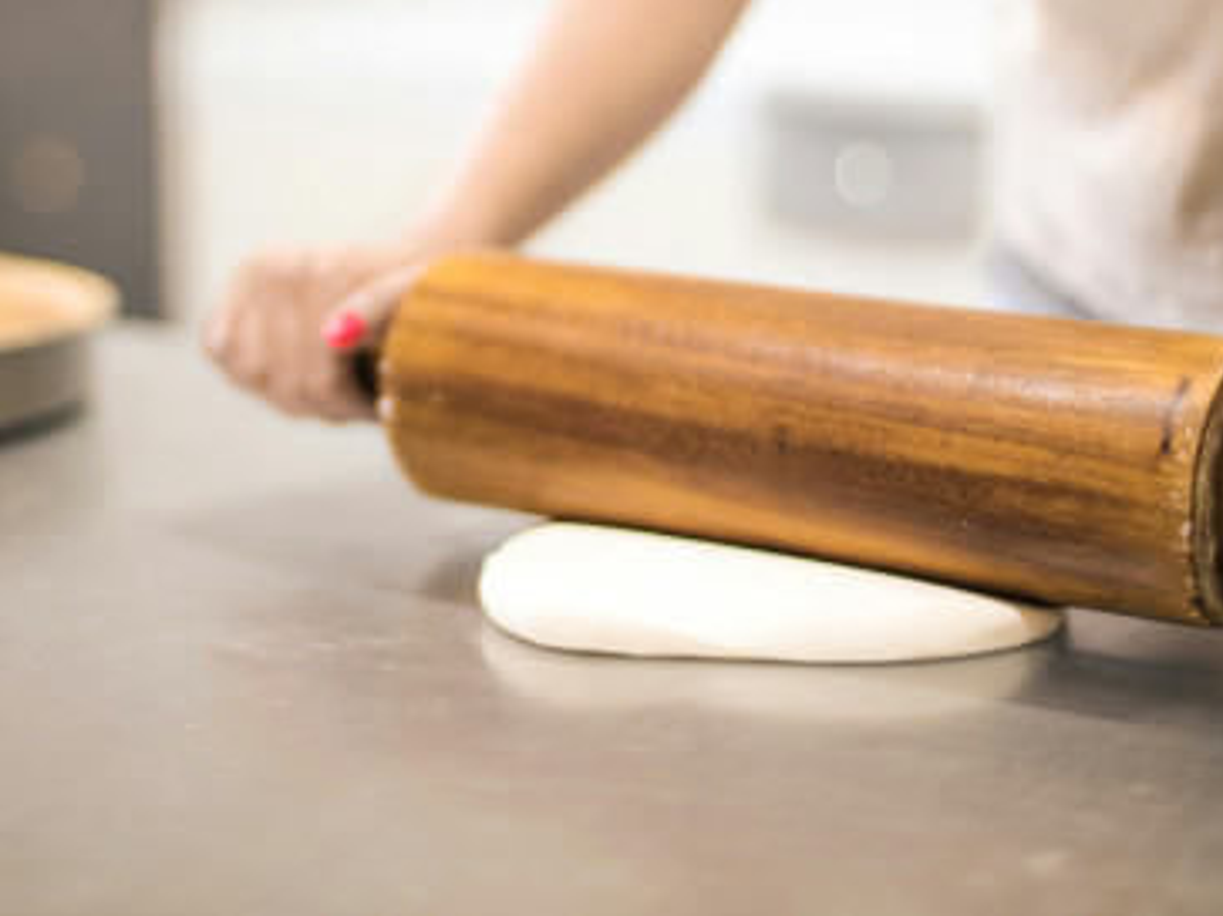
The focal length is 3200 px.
Prompt: Let me check the distance from the spot at pixel (769, 449) to the white dough near (732, 604).
Response: 6.1cm

Prompt: What is the depth value of the spot at pixel (688, 668)?
Response: 117.7cm

Prompt: Guess how far the white dough near (732, 604) is from the lens.
Response: 119.1cm

Prompt: Give me the depth of the wooden rolling pin near (850, 429).
Response: 118.9cm

Prompt: Camera distance of the spot at pixel (648, 308)?
Response: 125.2cm

Prompt: Estimate depth: the spot at pixel (847, 510).
Response: 120.1cm

Prompt: Camera-to-spot at pixel (769, 449) range?
Response: 120.8cm

